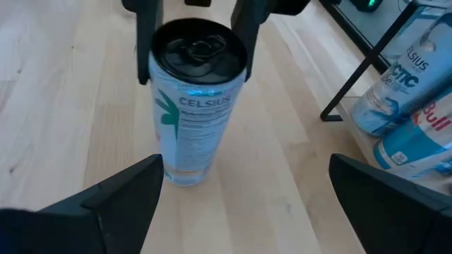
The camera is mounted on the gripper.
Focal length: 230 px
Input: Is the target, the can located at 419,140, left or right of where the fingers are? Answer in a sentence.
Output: To bring the tool in line with the can located at 419,140, nudge it right.
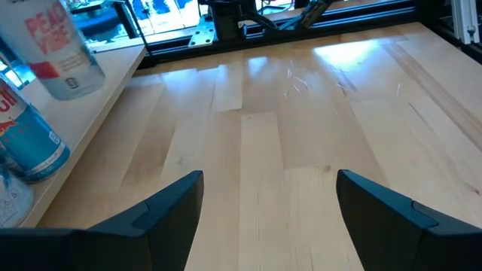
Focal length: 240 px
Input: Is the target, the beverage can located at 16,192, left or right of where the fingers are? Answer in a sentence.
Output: To bring the tool in line with the beverage can located at 16,192, nudge it left.
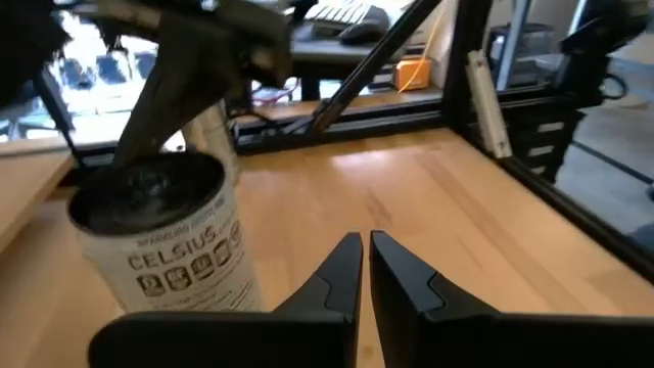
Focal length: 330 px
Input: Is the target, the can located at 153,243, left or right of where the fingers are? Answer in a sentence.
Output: To bring the tool in line with the can located at 153,243, nudge it left.
